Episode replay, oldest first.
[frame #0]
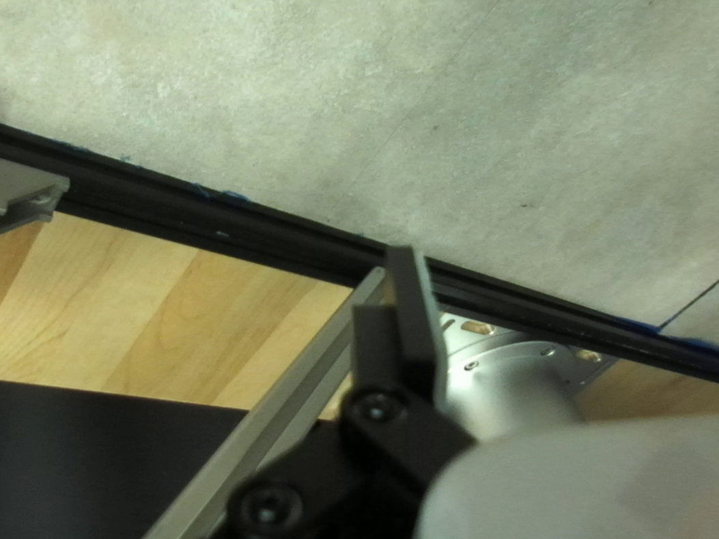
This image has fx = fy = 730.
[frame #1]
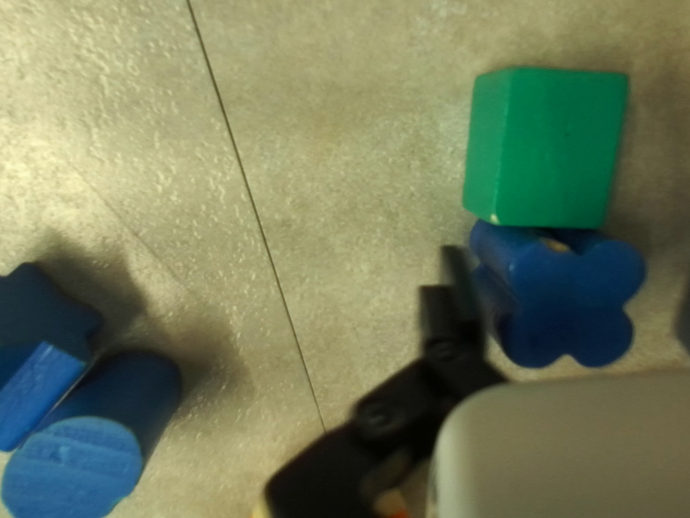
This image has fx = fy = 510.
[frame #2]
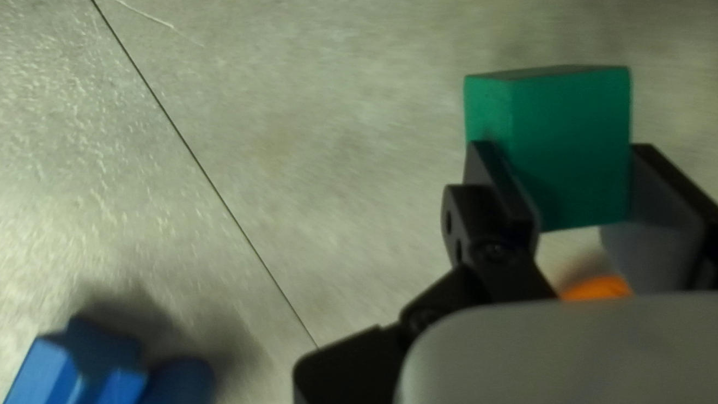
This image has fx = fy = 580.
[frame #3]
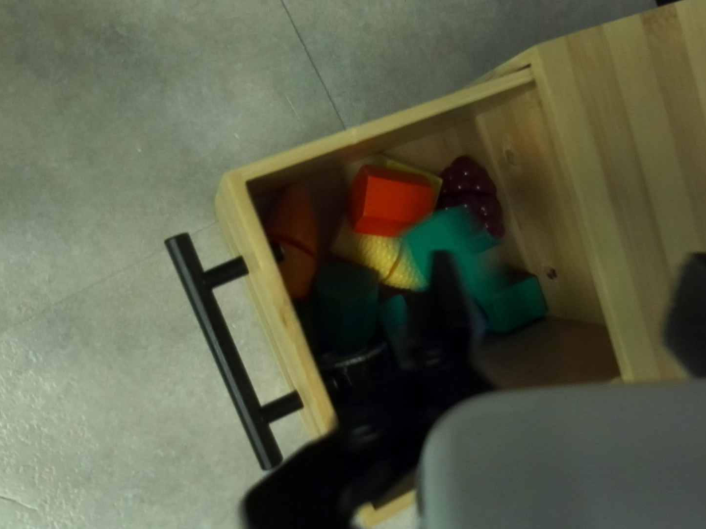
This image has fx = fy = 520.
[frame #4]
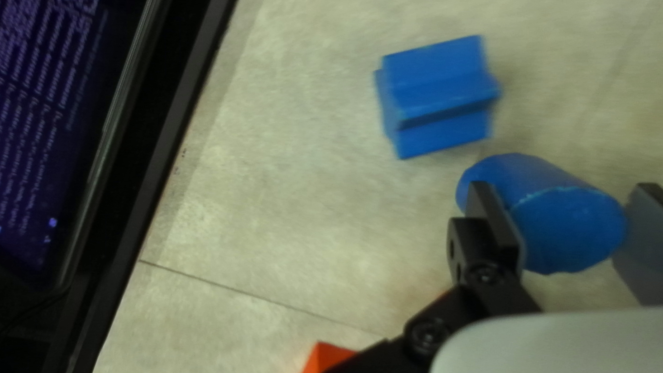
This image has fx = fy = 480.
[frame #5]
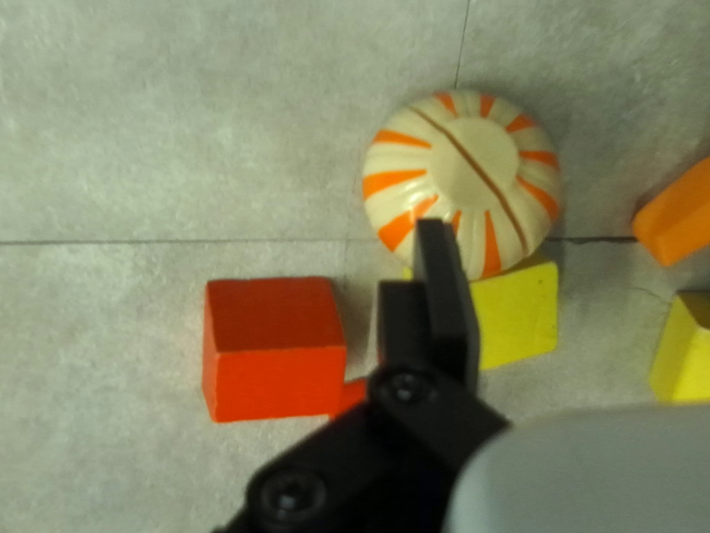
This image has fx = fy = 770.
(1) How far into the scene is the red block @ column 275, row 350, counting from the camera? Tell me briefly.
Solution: Estimated at 8.8 inches.
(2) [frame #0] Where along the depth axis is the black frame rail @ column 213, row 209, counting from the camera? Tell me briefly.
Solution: Maybe 11.9 inches.
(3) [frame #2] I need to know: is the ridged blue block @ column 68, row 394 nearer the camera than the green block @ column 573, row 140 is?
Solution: No.
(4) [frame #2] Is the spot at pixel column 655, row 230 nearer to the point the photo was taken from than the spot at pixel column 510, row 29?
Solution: Yes.
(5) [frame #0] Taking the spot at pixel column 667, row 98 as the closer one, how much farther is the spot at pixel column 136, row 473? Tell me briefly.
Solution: Around 5.5 inches deeper.
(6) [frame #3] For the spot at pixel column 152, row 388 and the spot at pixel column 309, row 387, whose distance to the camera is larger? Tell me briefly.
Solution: The spot at pixel column 152, row 388 is more distant.
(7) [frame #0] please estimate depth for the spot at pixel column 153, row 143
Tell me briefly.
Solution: Around 11.3 inches.
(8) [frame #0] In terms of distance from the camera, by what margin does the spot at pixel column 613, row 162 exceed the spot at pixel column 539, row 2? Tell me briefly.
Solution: The spot at pixel column 613, row 162 is farther by 3.5 inches.
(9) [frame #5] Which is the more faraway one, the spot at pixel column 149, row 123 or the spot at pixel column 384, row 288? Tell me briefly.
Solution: The spot at pixel column 149, row 123 is deeper.
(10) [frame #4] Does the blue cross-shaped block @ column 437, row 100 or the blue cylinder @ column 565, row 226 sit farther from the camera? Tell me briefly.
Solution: The farther one is the blue cross-shaped block.
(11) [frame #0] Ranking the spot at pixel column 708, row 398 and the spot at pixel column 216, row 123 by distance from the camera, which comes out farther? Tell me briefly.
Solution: The spot at pixel column 708, row 398, I'd say.
